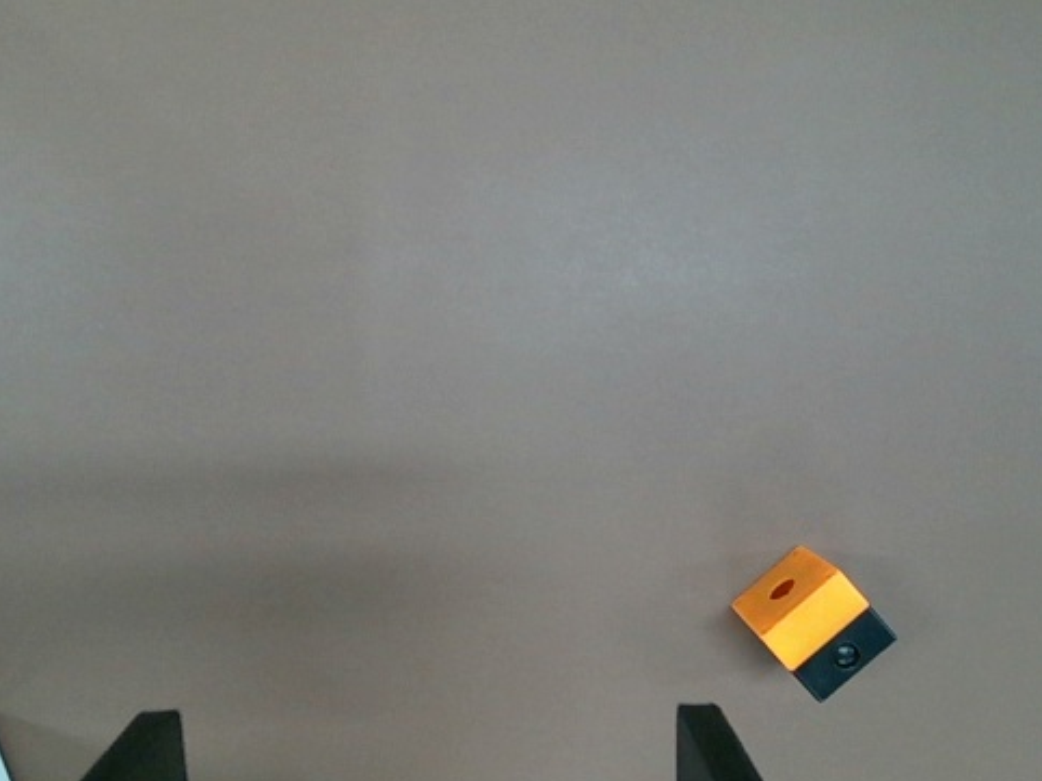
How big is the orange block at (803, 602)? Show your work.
True span ≈ 7.1 cm
Opposite edges: (763, 639), (840, 569)
Apparent span = √((840 − 763)² + (639 − 569)²) = 104 px
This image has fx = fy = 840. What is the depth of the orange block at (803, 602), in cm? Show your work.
Depth = focal length × true span / apparent span = 840 × 7.1 / 104 = 57.3 cm
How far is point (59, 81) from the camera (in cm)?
60.6
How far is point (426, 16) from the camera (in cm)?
60.0
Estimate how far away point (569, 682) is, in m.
0.652
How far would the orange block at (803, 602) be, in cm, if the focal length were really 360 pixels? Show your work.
Depth = focal length × true span / apparent span = 360 × 7.1 / 104 = 24.6 cm
